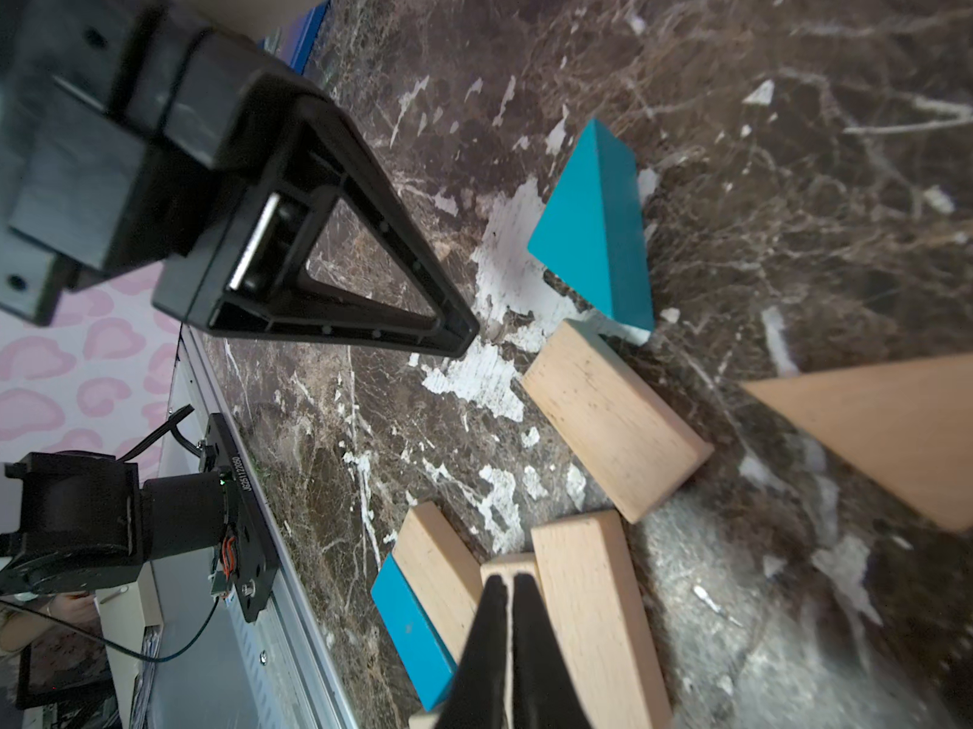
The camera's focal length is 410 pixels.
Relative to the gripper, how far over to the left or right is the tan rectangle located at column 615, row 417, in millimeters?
33 millimeters to the right.
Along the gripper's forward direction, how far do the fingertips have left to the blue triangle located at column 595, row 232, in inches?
Roughly 2.3 inches.
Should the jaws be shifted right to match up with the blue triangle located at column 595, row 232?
Yes.
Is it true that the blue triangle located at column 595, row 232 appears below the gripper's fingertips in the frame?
No.
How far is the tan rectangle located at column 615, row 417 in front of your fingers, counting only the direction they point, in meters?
Roughly 0.045 meters.
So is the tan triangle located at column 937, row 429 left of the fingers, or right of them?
Right.
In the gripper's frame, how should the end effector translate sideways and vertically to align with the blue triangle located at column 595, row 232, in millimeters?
25 millimeters to the right, 67 millimeters up.
